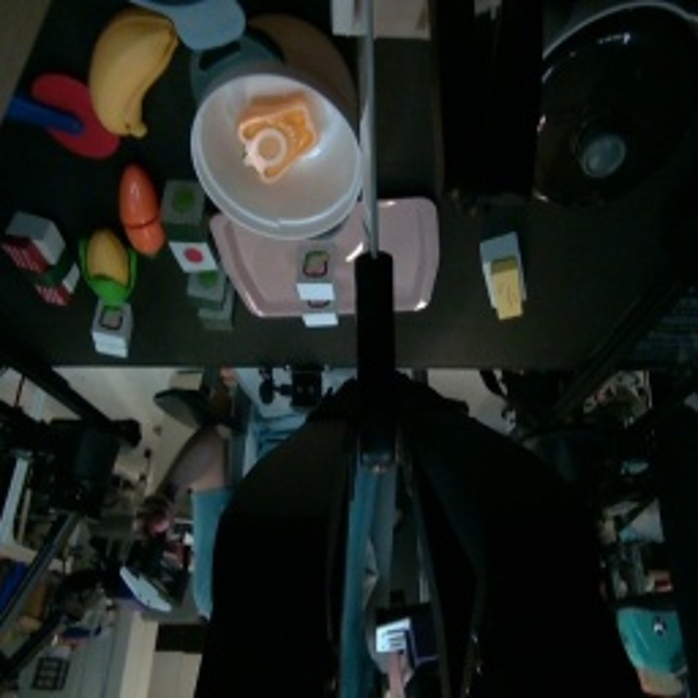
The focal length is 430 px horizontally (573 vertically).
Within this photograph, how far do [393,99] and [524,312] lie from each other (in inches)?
11.87

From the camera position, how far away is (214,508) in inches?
40.56

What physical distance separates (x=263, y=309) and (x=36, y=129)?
0.251 meters

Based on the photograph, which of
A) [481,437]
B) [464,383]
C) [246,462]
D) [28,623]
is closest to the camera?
[481,437]

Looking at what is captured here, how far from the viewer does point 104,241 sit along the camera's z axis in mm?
414

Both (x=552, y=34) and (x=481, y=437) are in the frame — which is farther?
(x=552, y=34)

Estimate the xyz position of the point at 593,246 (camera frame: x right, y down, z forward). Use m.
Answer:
(0.252, -0.080, 0.438)

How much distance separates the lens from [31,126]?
1.122ft

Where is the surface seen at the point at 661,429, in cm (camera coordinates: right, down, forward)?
(56.9, 10.9, 77.1)

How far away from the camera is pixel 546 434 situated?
771 millimetres

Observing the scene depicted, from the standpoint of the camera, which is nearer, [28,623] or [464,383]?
[464,383]

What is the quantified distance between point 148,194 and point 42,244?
133 millimetres

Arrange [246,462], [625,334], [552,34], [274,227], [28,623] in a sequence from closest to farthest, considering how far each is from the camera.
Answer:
1. [552,34]
2. [274,227]
3. [625,334]
4. [246,462]
5. [28,623]

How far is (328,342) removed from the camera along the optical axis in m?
0.600

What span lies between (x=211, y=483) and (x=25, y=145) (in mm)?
768

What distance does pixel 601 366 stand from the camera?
1.960ft

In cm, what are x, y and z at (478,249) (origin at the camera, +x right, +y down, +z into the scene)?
(13.7, -7.9, 45.0)

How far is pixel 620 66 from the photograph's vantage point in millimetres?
257

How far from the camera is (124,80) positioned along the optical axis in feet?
0.921

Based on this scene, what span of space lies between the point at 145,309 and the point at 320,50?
1.241 ft

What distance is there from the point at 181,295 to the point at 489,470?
0.494 meters

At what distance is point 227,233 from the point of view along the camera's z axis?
42.2 centimetres

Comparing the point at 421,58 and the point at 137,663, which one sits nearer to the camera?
the point at 421,58
